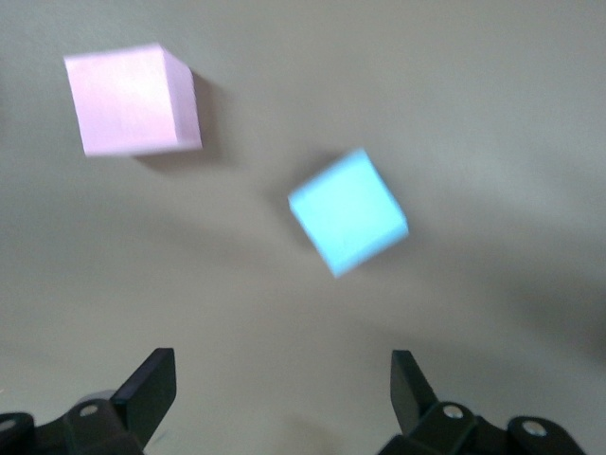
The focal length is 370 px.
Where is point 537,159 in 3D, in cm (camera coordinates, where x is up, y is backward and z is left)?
(5.8, -29.4, -18.7)

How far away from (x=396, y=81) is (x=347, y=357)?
0.776 ft

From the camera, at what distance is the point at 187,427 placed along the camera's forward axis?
0.345m

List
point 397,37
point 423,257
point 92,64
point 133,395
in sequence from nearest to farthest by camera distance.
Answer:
point 133,395 < point 92,64 < point 397,37 < point 423,257

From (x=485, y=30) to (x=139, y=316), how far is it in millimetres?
367

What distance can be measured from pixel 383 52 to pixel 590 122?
6.82 inches

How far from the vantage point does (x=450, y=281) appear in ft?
1.034

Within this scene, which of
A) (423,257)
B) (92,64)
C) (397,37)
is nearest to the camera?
(92,64)

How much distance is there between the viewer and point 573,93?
0.932 feet

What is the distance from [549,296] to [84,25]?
43.9 centimetres

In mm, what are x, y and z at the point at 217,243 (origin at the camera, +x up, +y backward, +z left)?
(-10, -311, 75)

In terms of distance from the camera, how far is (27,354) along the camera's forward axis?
0.332m

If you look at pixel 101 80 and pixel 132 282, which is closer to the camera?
pixel 101 80

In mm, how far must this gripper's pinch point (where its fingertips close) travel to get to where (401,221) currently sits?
125

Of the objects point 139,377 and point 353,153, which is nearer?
point 139,377

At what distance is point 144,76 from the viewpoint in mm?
226

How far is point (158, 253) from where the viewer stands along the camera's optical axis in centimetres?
31.3

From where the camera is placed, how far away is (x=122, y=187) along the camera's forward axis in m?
0.302

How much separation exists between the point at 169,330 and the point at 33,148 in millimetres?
188

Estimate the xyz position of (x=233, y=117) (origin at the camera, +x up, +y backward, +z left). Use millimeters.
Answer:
(91, -291, 58)

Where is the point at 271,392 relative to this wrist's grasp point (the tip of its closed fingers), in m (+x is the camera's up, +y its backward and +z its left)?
(-0.086, -0.173, 0.022)

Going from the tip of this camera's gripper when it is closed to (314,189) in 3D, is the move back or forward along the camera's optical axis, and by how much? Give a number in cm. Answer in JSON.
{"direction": "forward", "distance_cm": 7.3}

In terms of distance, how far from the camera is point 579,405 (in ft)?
1.102

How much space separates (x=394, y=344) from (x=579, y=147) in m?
0.222

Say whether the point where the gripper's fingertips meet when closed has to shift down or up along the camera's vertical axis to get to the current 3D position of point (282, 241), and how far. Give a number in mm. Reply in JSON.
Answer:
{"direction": "up", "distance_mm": 54}

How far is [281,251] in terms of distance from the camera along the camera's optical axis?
31.2 centimetres

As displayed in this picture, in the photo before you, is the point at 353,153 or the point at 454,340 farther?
the point at 454,340
